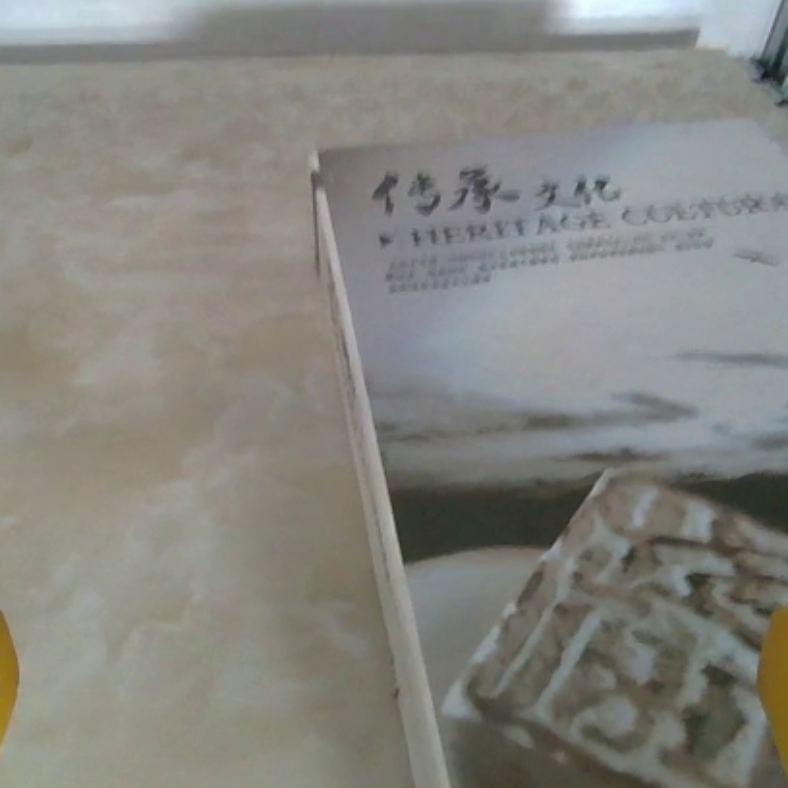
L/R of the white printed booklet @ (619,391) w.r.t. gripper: Right
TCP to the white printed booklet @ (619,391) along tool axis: 4.0 inches
